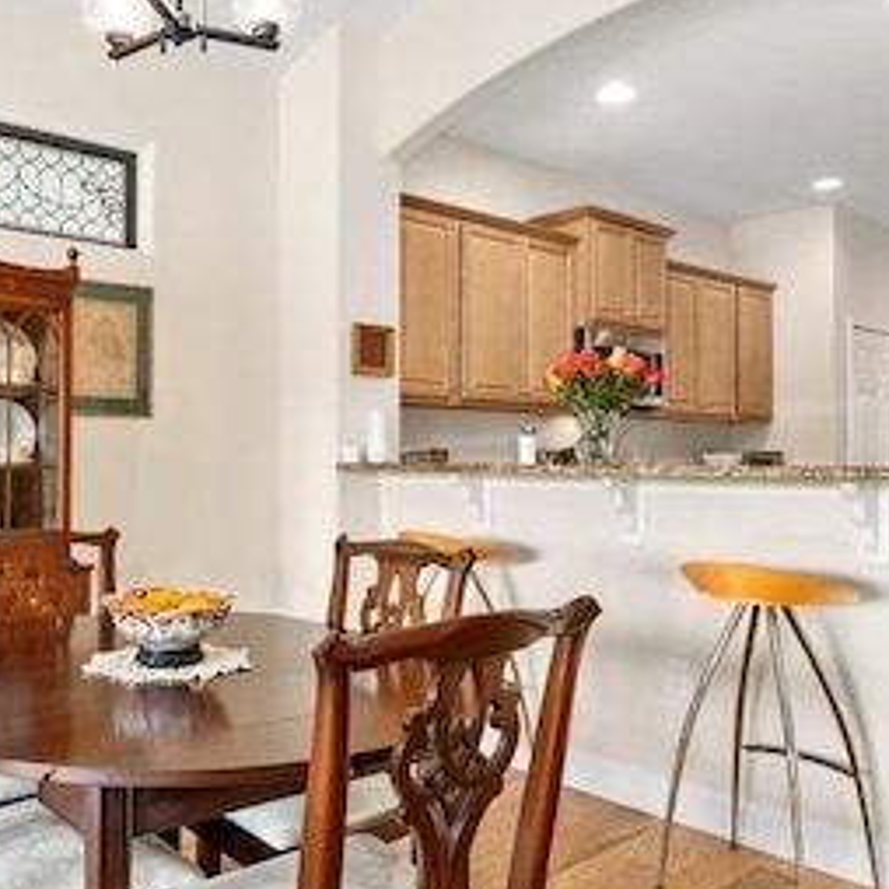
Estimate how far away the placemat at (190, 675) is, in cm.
186.6
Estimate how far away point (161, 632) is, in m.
1.892
